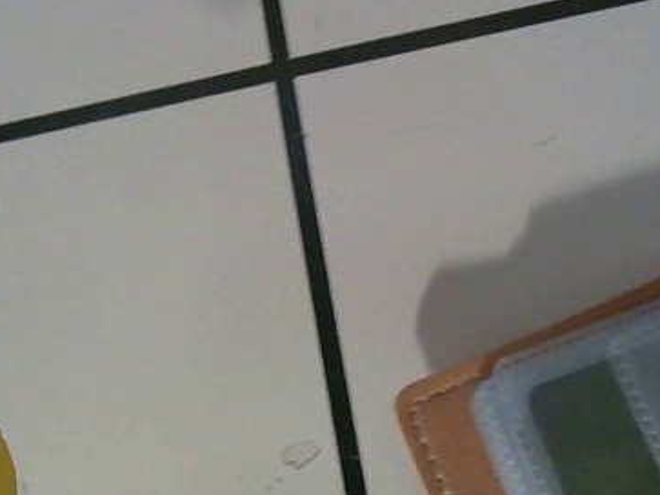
Between point [497, 399] and point [91, 10], the nearer to the camera turns out to be point [497, 399].
The photo places point [153, 244] at a depth of 136 mm.
The camera sees the table located at [50, 272] at a depth of 139 mm.
From point [497, 399] to point [153, 244] it is 68 mm.
